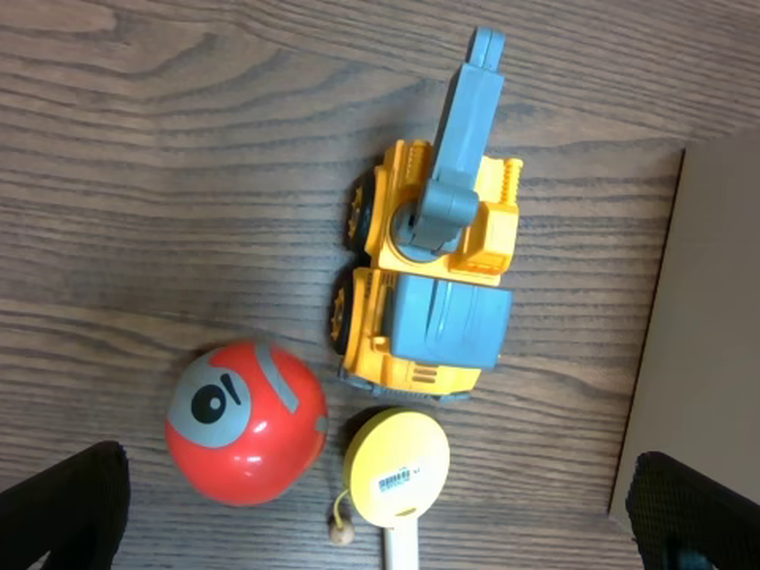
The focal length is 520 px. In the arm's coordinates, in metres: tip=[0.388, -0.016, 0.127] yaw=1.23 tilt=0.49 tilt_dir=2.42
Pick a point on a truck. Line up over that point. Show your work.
Truck: pixel (420, 303)
Spot straight below the gripper: (321, 359)
Gap right in the picture ≈ 0.026 m
Gap up in the picture ≈ 0.027 m
Picture right, in the arm's axes = (cos(yaw), sin(yaw)) = (cos(1.23), sin(1.23)) = (0.334, 0.942)
Picture up, in the arm's axes = (-sin(yaw), cos(yaw)) = (-0.942, 0.334)
Move = gap right × picture right + gap up × picture up = 0.026 × (0.334, 0.942) + 0.027 × (-0.942, 0.334) = (-0.017, 0.034) m
Target = tip + move = (0.388, -0.016) + (-0.017, 0.034) = (0.371, 0.018) m
Distance to move = √((-0.017)² + 0.034²) = 0.038 m
Already lined up (within 0.02 m)? 0.038 ≥ 0.02, so no
